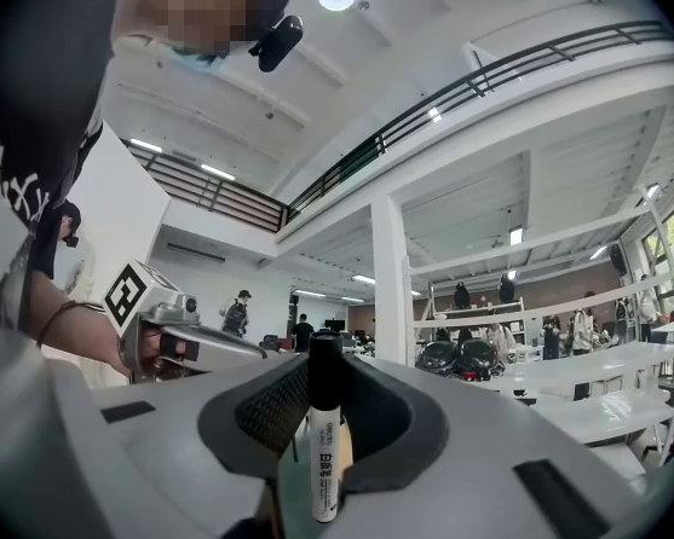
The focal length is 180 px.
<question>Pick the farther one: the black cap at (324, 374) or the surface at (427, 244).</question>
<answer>The surface at (427, 244).</answer>
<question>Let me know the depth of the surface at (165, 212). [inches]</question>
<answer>The surface at (165, 212) sits about 47.7in away.</answer>
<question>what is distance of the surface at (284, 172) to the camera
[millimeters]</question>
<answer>4170mm.</answer>
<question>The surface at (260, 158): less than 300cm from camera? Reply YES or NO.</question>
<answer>NO</answer>
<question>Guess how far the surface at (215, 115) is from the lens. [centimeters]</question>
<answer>About 285.6cm.</answer>
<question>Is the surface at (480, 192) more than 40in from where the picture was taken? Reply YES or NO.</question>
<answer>YES</answer>
